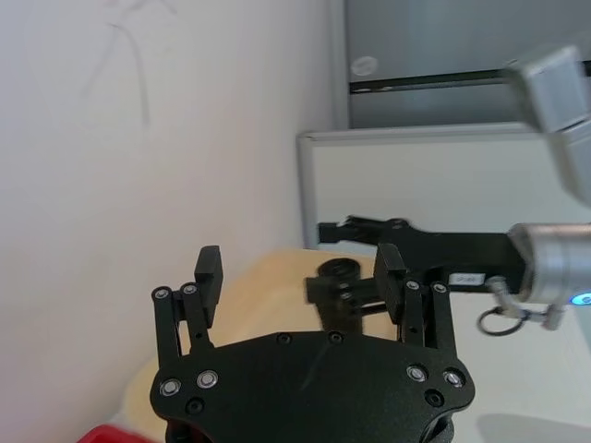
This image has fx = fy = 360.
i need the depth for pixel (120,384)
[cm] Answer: About 42.6 cm from the camera.
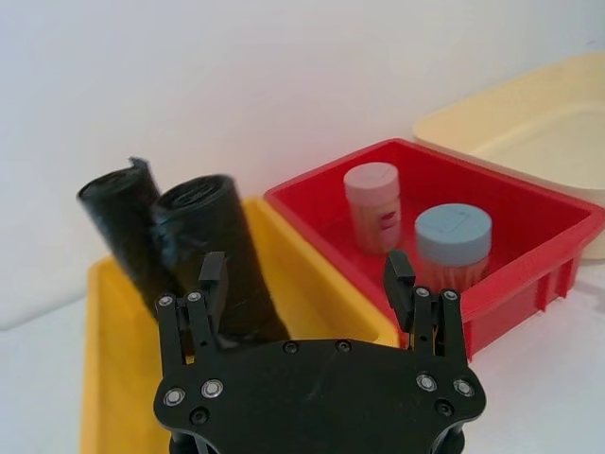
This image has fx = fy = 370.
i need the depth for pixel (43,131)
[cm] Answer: About 36.5 cm from the camera.
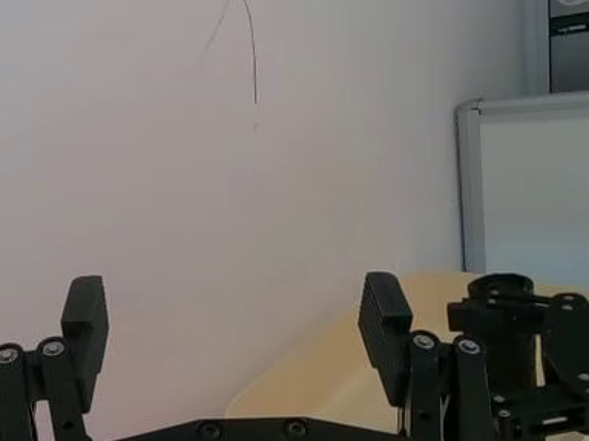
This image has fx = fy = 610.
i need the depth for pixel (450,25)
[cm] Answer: About 93.3 cm from the camera.
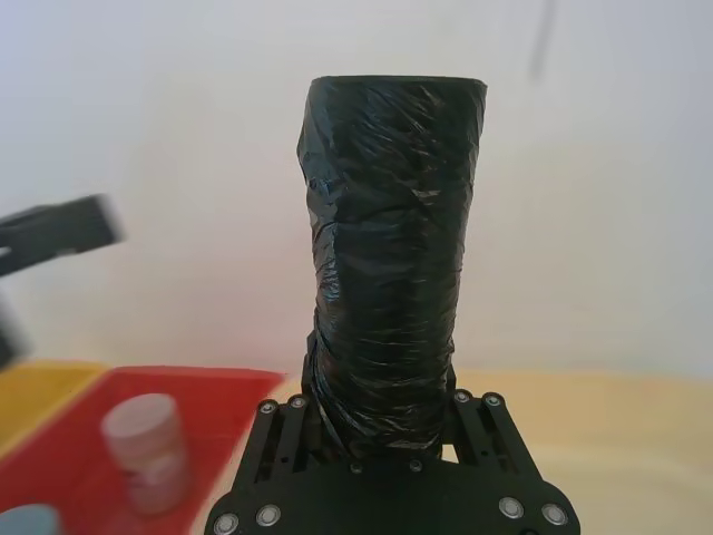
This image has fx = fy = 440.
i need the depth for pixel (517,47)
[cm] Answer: About 32.2 cm from the camera.
